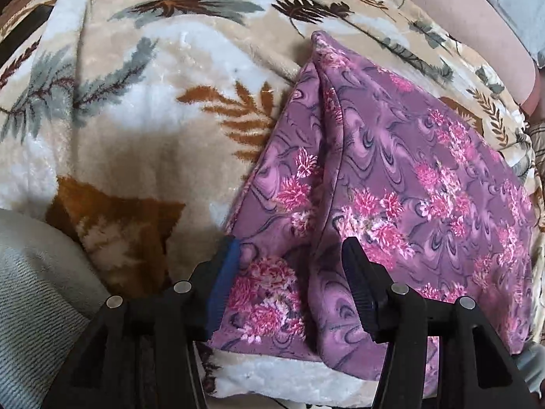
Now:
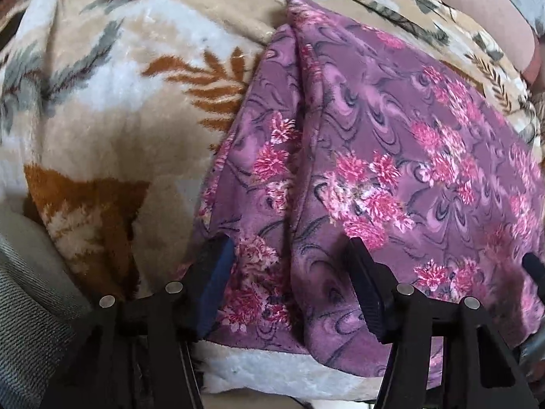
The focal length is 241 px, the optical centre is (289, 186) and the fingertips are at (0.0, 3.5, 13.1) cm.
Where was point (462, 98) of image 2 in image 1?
[461, 139]
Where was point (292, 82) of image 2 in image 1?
[315, 122]
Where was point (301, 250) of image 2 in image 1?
[318, 272]
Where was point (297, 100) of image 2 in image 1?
[319, 138]
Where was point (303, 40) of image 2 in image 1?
[328, 82]
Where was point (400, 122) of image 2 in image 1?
[406, 164]
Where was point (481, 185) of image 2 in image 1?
[472, 219]
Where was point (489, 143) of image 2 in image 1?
[482, 181]
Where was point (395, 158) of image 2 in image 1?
[400, 196]
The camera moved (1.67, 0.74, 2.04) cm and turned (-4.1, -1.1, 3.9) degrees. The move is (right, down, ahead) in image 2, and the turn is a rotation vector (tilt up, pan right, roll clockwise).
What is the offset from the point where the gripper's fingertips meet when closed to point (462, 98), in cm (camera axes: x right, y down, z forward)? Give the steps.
Same point in image 1: (461, 139)
Lens distortion: too large to triangulate
Depth ≈ 17.5 cm
Right of the camera ≈ 16.5 cm
Down from the camera ≈ -8.4 cm
Offset = (right, down, depth) - fingertips = (16.5, -8.4, 17.5) - (0.0, 3.5, 13.1) = (16.5, -11.9, 4.4) cm
Would the fingertips close on that exact spot? no
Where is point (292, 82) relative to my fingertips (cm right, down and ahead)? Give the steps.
Same point in image 1: (315, 122)
Lens distortion: small
Corrected for the turn = (315, 122) rotated by (4.1, 1.1, -3.9) degrees = (315, 101)
Parallax in x = 315 - 292 = 23 px
Pixels from centre = 315 - 289 = 26 px
Depth = (focal length * move right - pixels from centre * move ahead) / parallax = (241 * 1.67 - 26 * 2.04) / 23 = (402.47 - 53.04) / 23 = 349.43 / 23 = 15.2 cm
Right of the camera ≈ 0.2 cm
Down from the camera ≈ -7.0 cm
Offset = (right, down, depth) - fingertips = (0.2, -7.0, 15.2) - (0.0, 3.5, 13.1) = (0.2, -10.5, 2.1) cm
Would the fingertips close on that exact spot? no
